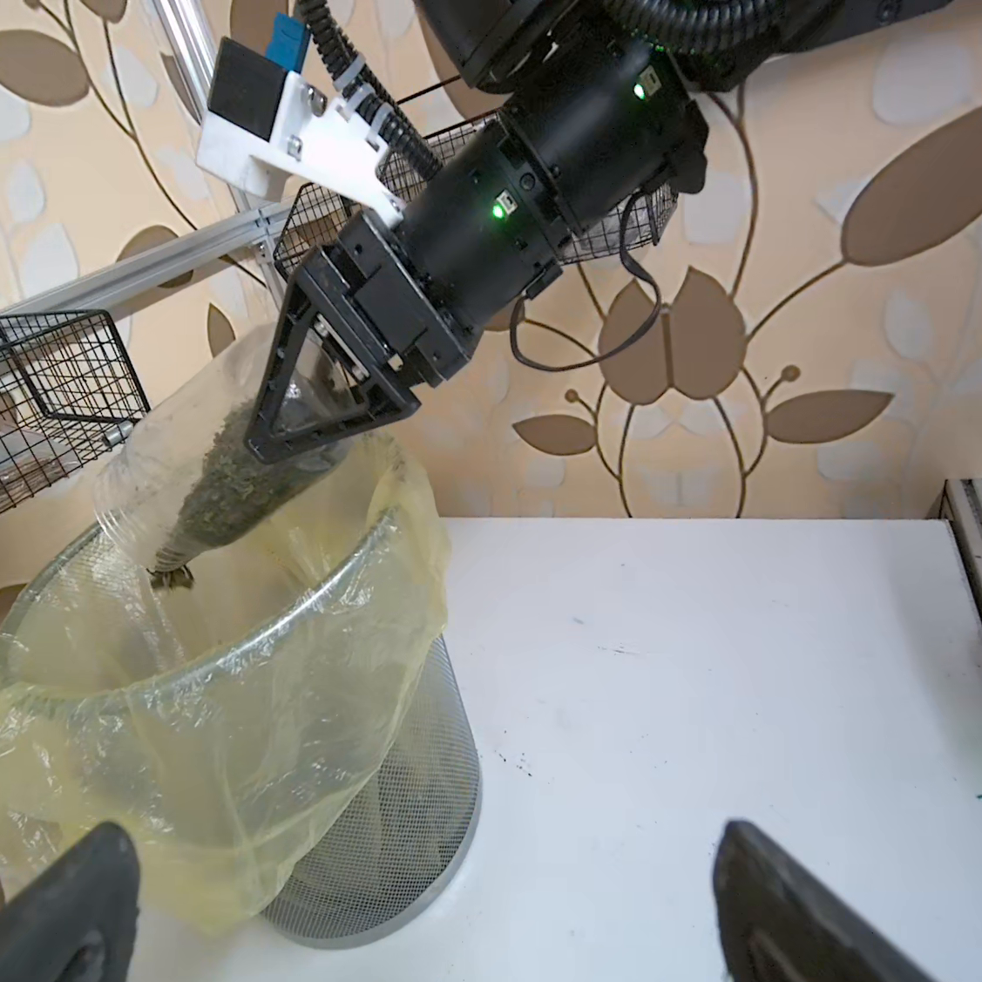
Q: From the fingertips, how far forward (along the gripper axis) is the lined bin located at (406,843) in meters? No need to be exact. Tell me briefly.
A: Around 0.20m forward.
Q: Does the lined bin located at (406,843) appear on the left or right relative to the tool tip? Tell me briefly.
A: I'm going with left.
